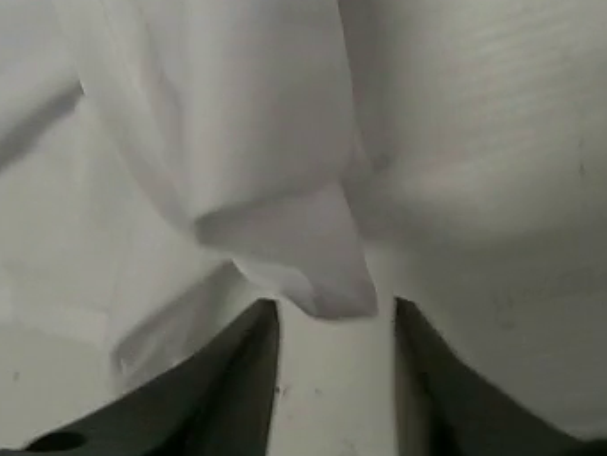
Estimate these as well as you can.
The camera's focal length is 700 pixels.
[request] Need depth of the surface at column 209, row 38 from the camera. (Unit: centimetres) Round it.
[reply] 14 cm.
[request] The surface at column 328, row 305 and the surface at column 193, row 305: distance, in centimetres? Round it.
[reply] 6 cm.
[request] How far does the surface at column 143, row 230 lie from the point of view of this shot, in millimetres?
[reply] 215 mm.
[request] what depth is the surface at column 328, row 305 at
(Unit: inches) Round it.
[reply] 6 in.
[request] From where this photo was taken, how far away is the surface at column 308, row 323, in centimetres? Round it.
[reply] 21 cm.
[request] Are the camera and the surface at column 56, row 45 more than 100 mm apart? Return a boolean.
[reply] True
